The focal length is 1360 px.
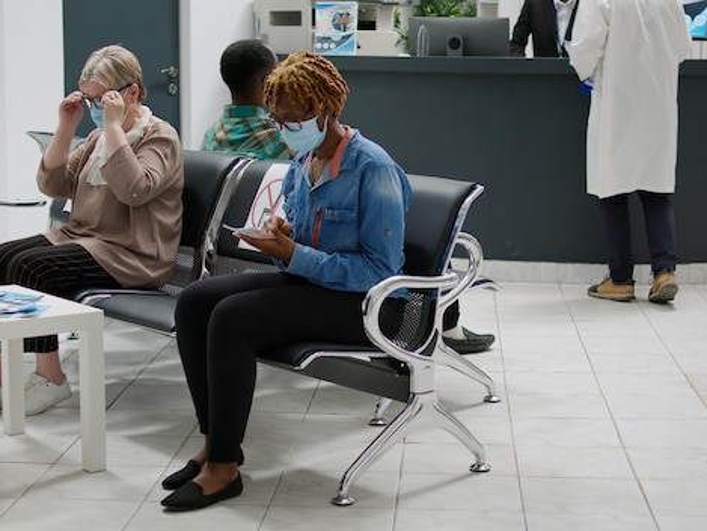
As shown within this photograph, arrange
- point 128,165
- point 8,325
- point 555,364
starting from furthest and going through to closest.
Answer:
point 555,364, point 128,165, point 8,325

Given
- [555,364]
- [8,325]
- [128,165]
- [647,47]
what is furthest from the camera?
[647,47]

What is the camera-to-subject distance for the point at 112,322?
221 inches

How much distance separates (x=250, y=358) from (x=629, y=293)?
3.19m

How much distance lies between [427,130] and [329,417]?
2.69 meters

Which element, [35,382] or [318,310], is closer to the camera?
[318,310]

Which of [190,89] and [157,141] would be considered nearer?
[157,141]

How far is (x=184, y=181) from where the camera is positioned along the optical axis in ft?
14.7

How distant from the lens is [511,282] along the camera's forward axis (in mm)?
6597

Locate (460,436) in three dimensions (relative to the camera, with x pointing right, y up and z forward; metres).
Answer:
(0.29, -0.46, 3.64)

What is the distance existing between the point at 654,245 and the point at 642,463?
258 centimetres

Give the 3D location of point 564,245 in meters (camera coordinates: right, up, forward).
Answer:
(1.02, 0.10, 6.58)

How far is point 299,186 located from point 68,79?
9.81 feet

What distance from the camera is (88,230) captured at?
4.36 m

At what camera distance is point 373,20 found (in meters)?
8.40

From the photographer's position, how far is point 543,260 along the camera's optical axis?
6600 millimetres

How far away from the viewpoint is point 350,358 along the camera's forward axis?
344 cm

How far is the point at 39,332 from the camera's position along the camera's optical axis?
11.5 ft

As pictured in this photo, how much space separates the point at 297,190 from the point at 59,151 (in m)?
1.12

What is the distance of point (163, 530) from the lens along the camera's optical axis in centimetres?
317

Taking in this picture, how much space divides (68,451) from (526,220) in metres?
3.32

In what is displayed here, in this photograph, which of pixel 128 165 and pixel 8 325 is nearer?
pixel 8 325

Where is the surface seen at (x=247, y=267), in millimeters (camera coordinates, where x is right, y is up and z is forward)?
(-336, -7, 4326)
